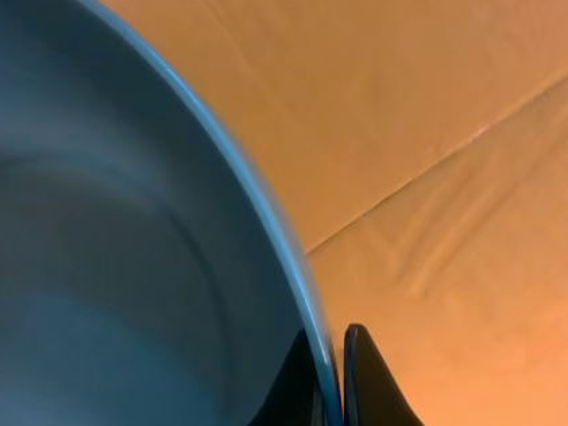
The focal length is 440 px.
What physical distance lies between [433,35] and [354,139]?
112 millimetres

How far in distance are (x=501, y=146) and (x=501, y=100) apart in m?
0.036

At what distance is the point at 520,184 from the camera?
326 millimetres

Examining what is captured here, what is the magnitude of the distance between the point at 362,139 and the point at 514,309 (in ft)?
0.692

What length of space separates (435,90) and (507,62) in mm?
56

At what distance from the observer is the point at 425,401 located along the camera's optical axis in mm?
505

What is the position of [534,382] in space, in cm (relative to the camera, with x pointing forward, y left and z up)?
(41.2, -25.0, -16.9)

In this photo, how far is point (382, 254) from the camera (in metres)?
0.433

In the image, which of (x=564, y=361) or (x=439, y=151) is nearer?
(x=439, y=151)

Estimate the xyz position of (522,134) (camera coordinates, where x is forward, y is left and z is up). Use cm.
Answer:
(30.7, -17.9, 5.9)

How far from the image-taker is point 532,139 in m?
0.305

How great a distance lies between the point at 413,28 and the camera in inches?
12.28

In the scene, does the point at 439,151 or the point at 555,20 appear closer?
the point at 555,20

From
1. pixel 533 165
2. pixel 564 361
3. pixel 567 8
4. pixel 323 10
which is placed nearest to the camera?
pixel 567 8

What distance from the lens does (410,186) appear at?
0.379 metres

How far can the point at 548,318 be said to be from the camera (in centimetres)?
37.0

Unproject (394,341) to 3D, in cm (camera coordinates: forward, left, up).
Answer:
(48.3, -12.5, -14.4)

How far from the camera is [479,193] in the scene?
0.348m

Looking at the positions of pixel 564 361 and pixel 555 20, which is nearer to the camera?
pixel 555 20

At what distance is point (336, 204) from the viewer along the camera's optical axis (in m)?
0.431

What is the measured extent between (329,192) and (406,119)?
11.2cm

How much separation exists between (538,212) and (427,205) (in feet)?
0.301

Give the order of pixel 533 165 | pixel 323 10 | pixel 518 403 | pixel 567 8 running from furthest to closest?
pixel 518 403 > pixel 323 10 > pixel 533 165 > pixel 567 8
